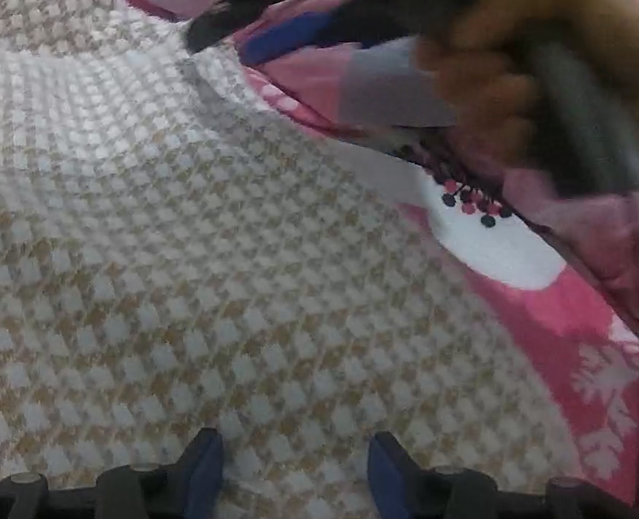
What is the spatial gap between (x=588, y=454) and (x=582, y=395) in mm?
37

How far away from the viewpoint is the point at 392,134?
37.1 cm

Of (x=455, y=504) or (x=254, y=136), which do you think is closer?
(x=455, y=504)

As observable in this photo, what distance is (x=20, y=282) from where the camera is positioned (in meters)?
0.14

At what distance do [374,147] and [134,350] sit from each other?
274 millimetres

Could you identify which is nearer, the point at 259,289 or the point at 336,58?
the point at 259,289

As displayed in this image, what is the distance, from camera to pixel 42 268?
0.14 metres

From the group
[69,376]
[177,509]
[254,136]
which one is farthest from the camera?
[254,136]

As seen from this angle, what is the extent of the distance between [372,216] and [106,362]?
117 millimetres

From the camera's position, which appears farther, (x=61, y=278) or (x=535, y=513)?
(x=61, y=278)

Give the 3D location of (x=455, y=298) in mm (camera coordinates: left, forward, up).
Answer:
(-50, 195, -14)

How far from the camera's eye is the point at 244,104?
263mm

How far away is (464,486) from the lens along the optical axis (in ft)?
0.31

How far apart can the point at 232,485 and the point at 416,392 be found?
0.212 feet

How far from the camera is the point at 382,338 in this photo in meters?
0.17

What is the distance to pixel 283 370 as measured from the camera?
156 millimetres

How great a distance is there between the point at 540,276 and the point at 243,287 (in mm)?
221

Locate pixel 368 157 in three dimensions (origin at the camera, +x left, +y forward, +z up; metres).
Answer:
(-0.032, 0.349, 0.066)

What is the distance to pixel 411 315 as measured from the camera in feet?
0.61

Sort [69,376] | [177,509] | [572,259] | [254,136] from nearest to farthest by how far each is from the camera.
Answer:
[177,509] < [69,376] < [254,136] < [572,259]

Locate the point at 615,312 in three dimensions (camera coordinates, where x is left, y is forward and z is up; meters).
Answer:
(-0.192, 0.314, -0.030)

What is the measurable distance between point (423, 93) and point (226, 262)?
217 millimetres

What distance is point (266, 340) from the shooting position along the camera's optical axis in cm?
16.1
